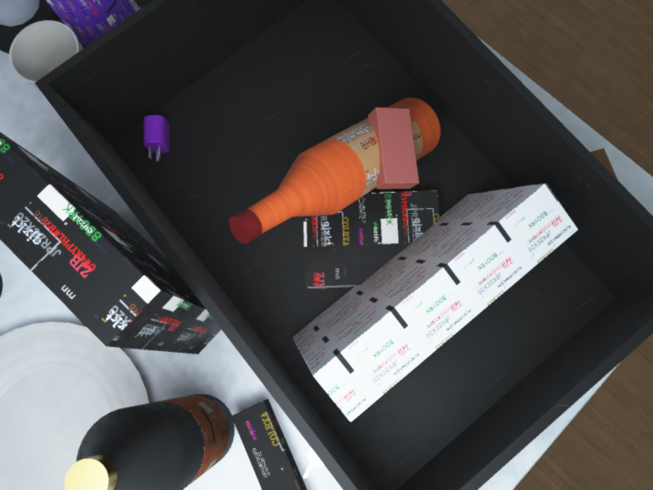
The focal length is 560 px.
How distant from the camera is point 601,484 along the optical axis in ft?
4.129

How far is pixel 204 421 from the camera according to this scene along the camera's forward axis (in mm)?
562

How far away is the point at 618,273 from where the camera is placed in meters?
0.663

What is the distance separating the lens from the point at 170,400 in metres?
0.560

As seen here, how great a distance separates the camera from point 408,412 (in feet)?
2.241

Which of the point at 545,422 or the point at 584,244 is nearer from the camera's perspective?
the point at 545,422

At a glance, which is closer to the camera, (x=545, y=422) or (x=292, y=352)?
(x=545, y=422)

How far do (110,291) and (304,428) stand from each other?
0.217m

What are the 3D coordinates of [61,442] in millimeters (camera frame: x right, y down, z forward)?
(-323, 240, 685)

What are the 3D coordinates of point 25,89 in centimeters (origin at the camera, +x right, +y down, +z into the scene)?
(-42.4, -21.9, 79.1)

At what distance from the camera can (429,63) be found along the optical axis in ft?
2.314

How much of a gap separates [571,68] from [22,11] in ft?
4.206

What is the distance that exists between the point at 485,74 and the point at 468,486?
0.422 m

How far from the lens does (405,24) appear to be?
2.272 ft

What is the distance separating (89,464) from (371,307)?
0.293m

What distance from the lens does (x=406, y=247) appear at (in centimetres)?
69.8

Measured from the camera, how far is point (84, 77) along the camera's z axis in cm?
63.4

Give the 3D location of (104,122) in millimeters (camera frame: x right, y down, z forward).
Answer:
(-284, -158, 721)

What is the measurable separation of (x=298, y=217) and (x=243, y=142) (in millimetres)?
130

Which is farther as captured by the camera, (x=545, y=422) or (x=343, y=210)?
(x=343, y=210)

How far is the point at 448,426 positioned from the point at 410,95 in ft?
1.426
